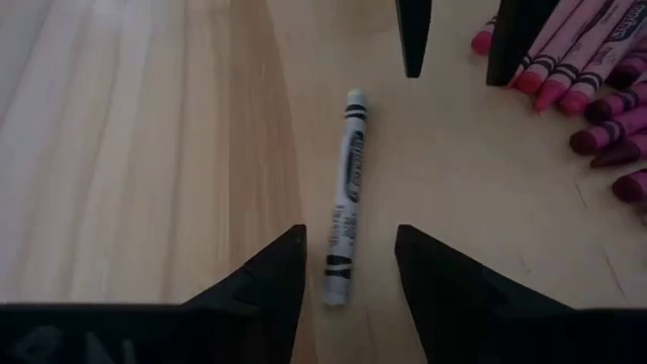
1. So is the white crayon at pixel [351, 155] closer to the fingertips, or the magenta crayon at pixel [630, 186]?
[A] the magenta crayon [B] the white crayon
[B]
2. Before grasping the pink-red crayon at pixel [612, 130], what lateral and vertical alignment move is needed?
[A] right: 3.4 in / up: 1.4 in [B] left: 3.4 in / up: 1.4 in [C] right: 3.4 in / down: 1.4 in [D] left: 3.4 in / down: 1.4 in
[A]
3. By how much should the gripper move forward to bring its tips level with the pink-red crayon at pixel [612, 130]?
0.5 in
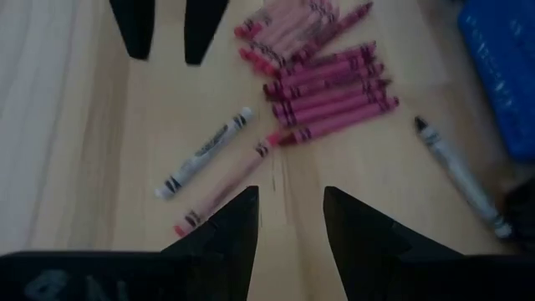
4. Before grasping the pink-red crayon at pixel [326, 126], what lateral and vertical alignment move is needed?
[A] left: 1.1 in / up: 0.4 in [B] right: 1.1 in / up: 0.4 in
[B]
5. By how much should the gripper move forward to bring its tips level with the pink-red crayon at pixel [326, 126]?
[A] 3.3 in [B] 4.7 in
[A]
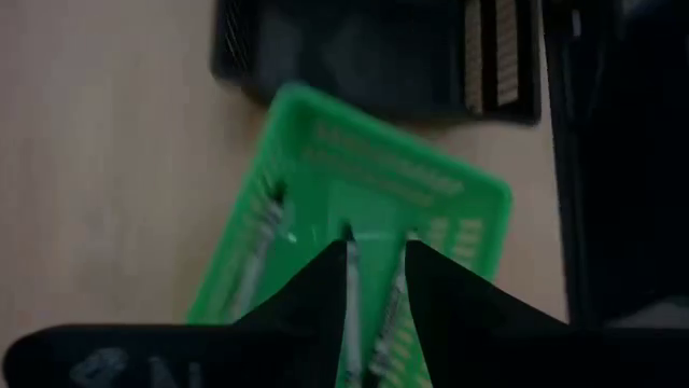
6. By how much should the gripper move forward to bring its tips level with the green basket at pixel [364, 177]?
[A] 5.3 in [B] 3.4 in
[B]
